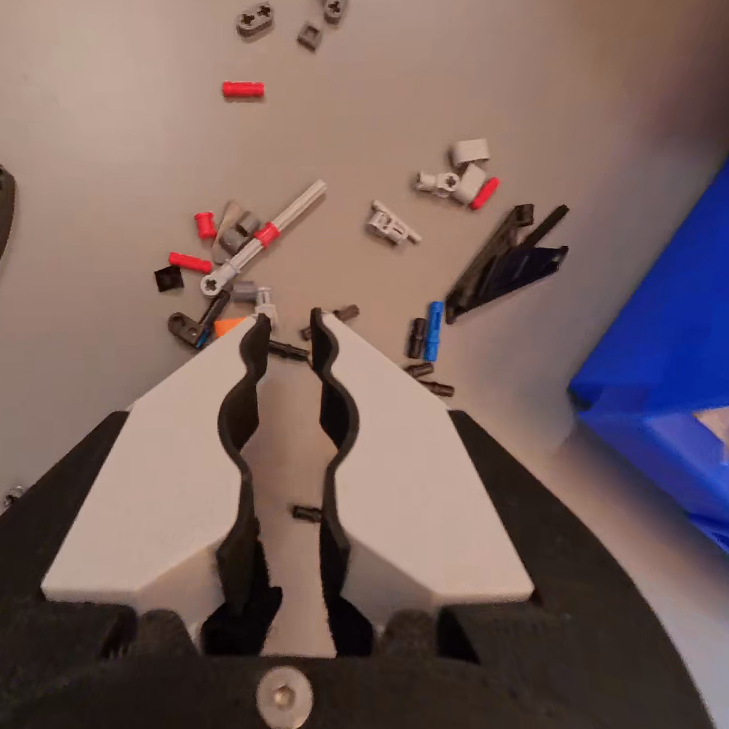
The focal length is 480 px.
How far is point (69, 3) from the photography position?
6.33 inches

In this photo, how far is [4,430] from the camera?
0.150 meters

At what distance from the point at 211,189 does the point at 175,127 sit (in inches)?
1.04

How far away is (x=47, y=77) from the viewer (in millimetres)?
158

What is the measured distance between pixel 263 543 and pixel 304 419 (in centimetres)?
4.9

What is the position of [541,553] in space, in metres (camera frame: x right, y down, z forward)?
(0.023, 0.027, 0.073)

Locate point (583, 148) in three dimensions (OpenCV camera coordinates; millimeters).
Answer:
(90, -94, 229)

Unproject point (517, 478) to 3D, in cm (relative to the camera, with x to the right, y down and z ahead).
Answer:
(2.4, 1.9, 8.6)

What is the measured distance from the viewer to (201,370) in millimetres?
101

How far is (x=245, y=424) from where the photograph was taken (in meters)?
0.105

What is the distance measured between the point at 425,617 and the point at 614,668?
0.070 ft

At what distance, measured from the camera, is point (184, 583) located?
63 mm

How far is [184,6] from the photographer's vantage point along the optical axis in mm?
175

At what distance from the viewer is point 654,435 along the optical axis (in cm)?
17.1

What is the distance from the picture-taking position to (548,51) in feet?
0.739
